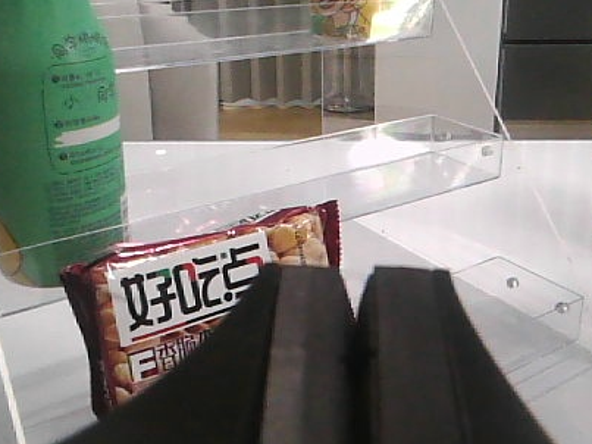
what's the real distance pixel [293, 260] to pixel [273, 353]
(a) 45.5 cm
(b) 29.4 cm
b
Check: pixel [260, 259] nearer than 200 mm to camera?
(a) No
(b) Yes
a
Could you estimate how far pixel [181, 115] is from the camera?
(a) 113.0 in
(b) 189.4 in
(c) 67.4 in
c
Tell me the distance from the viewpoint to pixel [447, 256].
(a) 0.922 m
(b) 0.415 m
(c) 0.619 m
c
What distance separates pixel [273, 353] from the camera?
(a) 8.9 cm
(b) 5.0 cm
a
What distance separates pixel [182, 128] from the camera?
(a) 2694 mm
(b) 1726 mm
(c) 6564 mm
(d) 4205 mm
b
